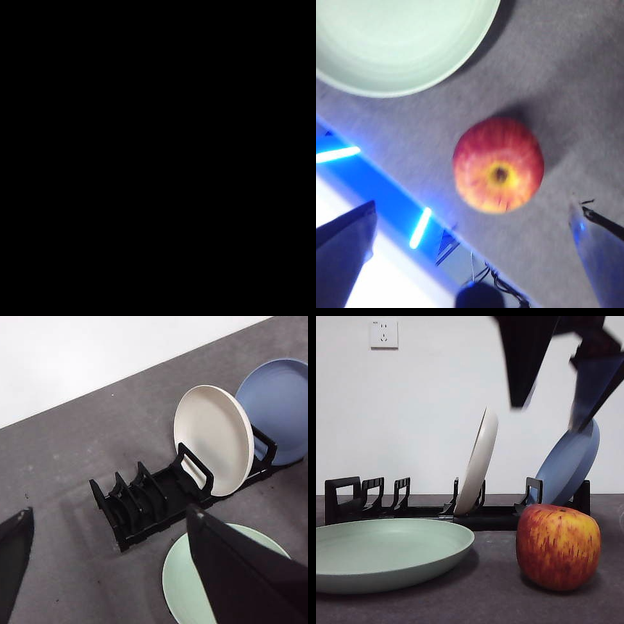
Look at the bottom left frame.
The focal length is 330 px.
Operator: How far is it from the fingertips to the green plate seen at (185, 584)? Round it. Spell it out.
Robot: Forty-four centimetres.
